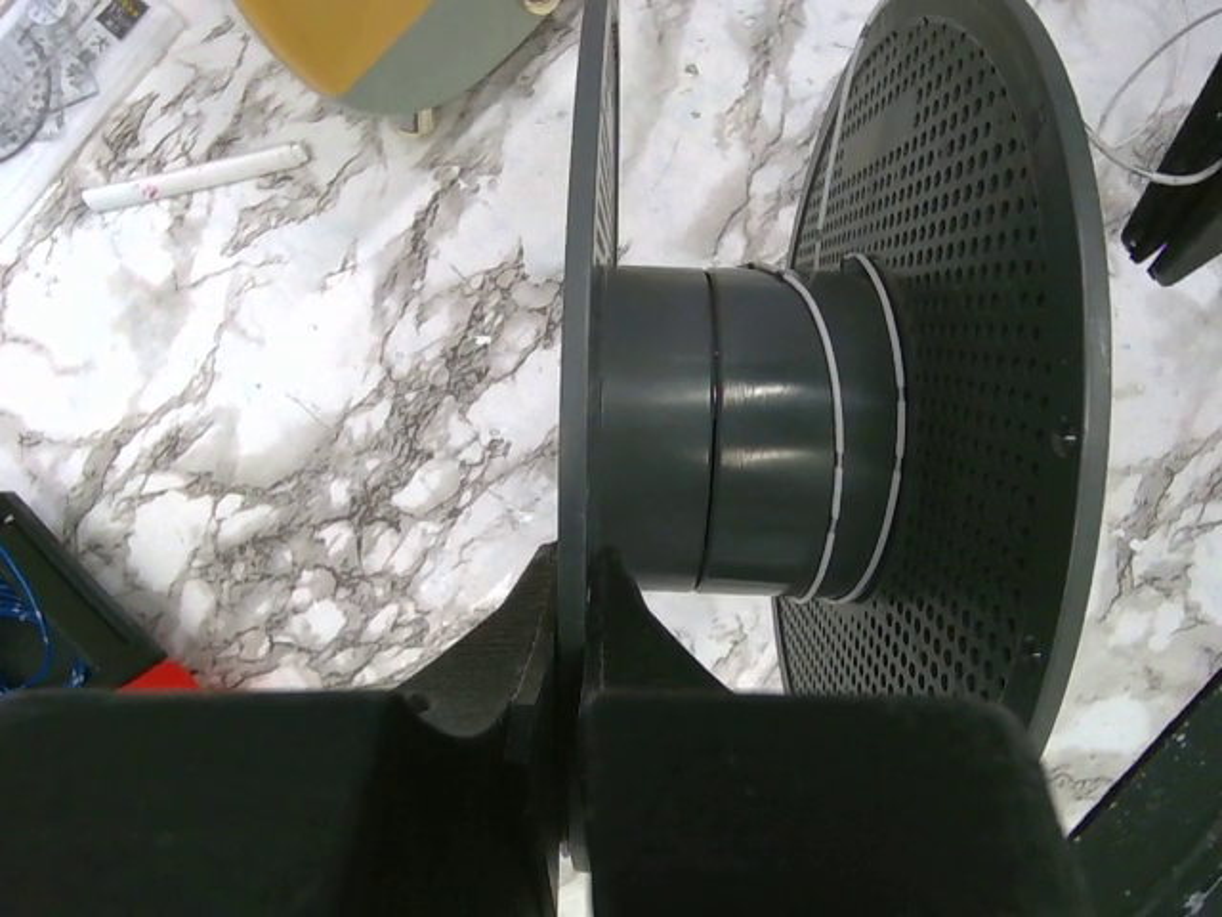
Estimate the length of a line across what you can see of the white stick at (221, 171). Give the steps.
True span: about 12.5 cm
Edges: (86, 203), (308, 152)
Span in the image = sqrt((308 - 86)^2 + (203 - 152)^2) = 228 px
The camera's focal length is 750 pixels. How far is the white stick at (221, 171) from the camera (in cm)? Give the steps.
Depth = focal length * true span / span in the image = 750 * 12.5 / 228 = 41.1 cm
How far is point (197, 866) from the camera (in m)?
0.029
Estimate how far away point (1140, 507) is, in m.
0.388
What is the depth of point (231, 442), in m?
0.405
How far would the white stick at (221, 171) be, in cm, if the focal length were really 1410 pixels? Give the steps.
Depth = focal length * true span / span in the image = 1410 * 12.5 / 228 = 77.3 cm
